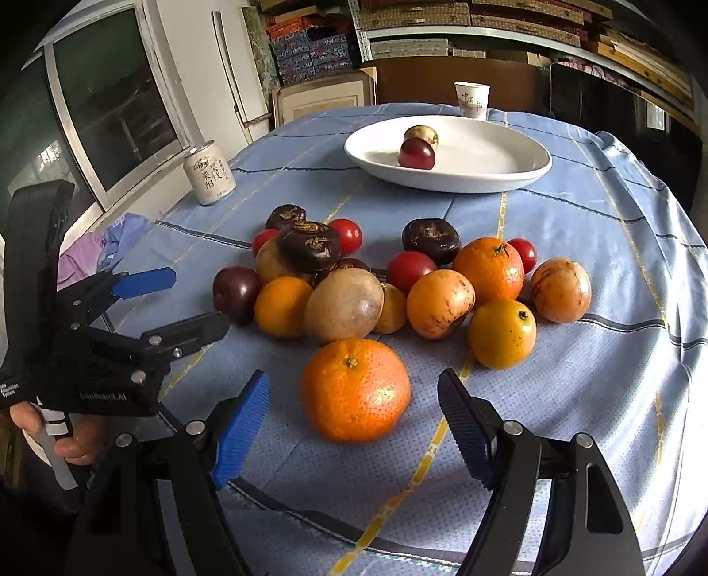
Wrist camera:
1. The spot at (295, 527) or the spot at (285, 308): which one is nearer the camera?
the spot at (295, 527)
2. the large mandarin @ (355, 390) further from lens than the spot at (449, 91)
nope
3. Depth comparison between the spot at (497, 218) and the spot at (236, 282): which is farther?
the spot at (497, 218)
